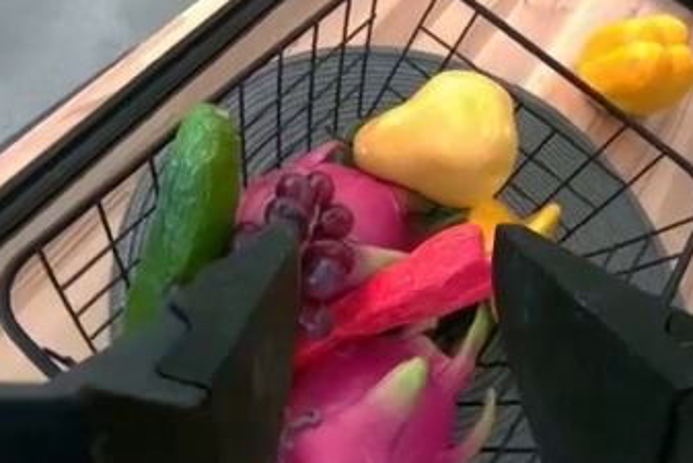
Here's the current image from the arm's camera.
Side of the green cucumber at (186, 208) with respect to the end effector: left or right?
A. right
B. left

B

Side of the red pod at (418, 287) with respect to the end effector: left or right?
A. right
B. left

A

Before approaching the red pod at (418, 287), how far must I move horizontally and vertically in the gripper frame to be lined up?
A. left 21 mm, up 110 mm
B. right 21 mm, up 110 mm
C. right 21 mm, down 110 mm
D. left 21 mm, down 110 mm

C

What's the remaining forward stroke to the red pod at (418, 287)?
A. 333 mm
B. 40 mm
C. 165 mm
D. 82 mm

C

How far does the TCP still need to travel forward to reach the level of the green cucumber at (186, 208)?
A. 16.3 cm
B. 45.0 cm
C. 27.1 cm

A

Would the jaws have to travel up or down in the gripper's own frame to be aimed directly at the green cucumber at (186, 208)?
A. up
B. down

B

